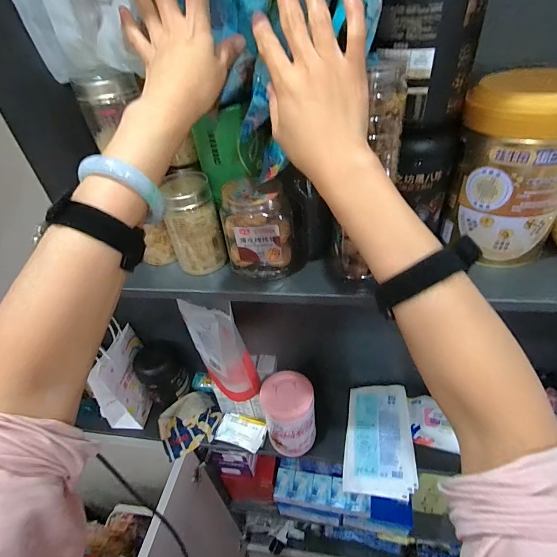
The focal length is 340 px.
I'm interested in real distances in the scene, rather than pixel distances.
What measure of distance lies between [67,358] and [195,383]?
26.68 inches

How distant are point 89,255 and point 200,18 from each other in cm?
22.5

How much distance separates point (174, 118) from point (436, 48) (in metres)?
0.25

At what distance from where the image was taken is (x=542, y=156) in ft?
1.12

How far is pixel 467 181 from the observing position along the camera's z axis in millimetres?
397

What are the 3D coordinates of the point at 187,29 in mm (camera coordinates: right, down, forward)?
(-78, -212, 292)

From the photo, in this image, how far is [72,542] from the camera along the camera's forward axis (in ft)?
0.68

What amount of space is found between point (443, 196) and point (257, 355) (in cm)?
52.8

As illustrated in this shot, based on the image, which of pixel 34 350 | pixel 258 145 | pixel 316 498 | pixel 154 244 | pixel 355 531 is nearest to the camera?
pixel 34 350

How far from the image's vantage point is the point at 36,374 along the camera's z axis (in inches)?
8.38

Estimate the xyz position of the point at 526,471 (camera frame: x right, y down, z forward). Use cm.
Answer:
(13.8, 10.7, 19.1)

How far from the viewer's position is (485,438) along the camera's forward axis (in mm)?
224

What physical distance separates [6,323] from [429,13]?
16.10 inches

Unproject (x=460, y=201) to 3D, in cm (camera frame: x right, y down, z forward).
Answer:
(22.2, -9.4, 41.7)

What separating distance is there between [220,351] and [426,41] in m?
0.52

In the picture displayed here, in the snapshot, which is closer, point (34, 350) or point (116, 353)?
point (34, 350)

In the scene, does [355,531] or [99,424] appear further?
[355,531]

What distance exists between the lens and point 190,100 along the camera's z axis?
0.925 ft

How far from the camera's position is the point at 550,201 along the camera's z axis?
37.7 centimetres

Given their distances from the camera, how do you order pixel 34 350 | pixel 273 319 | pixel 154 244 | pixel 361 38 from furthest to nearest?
pixel 273 319
pixel 154 244
pixel 361 38
pixel 34 350

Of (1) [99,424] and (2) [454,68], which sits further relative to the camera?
(1) [99,424]

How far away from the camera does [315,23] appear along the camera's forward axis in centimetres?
26.5

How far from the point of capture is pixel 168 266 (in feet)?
1.62
